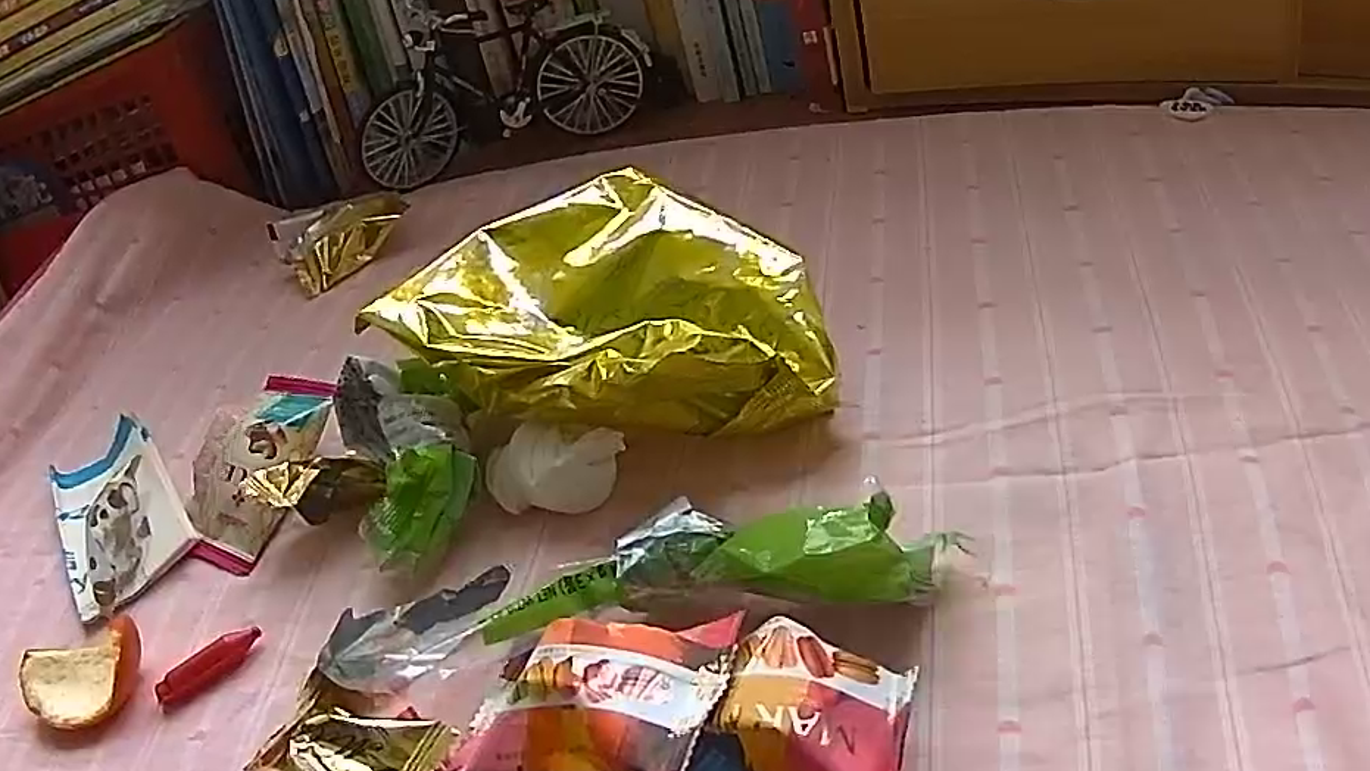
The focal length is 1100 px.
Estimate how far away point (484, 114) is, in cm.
60.4
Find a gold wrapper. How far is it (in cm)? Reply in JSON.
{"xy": [348, 752], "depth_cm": 29.6}
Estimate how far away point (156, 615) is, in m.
0.386
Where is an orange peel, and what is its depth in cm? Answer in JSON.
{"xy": [77, 684], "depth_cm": 36.0}
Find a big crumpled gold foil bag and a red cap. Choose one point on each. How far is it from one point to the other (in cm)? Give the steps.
Big crumpled gold foil bag: at (623, 302), depth ~ 38.9 cm
Red cap: at (205, 665), depth ~ 35.3 cm
Offset in the image plane ~ 19.5 cm
Depth offset = 38.9 - 35.3 = 3.6 cm
Straight-line distance = sqrt(offset in the image plane**2 + depth offset**2) = sqrt(19.5**2 + 3.6**2) = 19.8 cm
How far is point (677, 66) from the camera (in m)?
0.605
